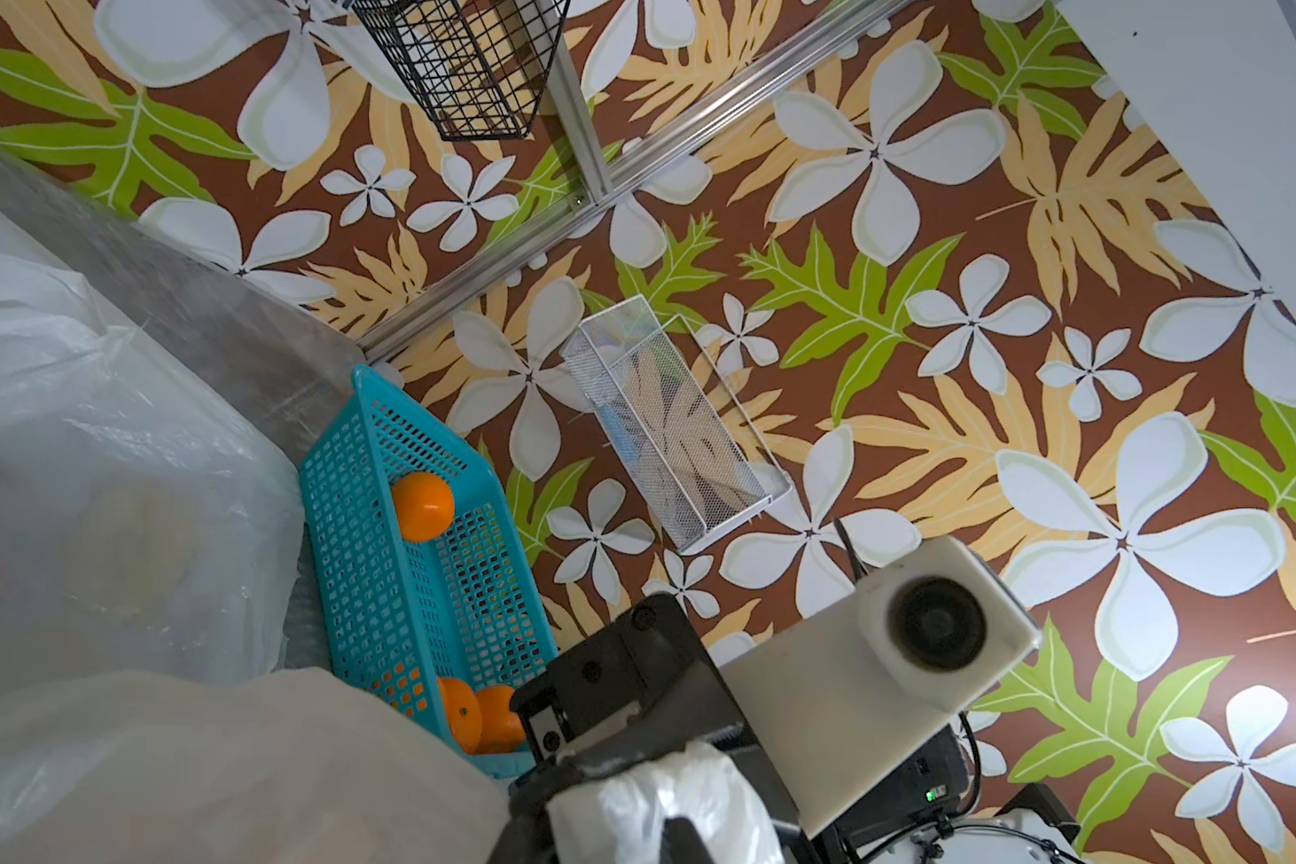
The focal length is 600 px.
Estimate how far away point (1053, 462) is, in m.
0.663
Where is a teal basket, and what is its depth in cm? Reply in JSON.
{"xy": [413, 610], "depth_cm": 42.4}
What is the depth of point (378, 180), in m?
0.635
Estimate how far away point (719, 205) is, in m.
0.782
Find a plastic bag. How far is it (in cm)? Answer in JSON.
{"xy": [23, 514], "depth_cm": 31.5}
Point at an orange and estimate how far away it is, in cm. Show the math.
Position in the image: (425, 507)
Endpoints: (416, 473), (433, 539)
Span in pixels = sqrt((433 - 416)**2 + (539 - 473)**2) = 68 px
Actual span ~ 7.0 cm
Depth = focal length * actual span / span in pixels = 600 * 7.0 / 68 = 61.8 cm
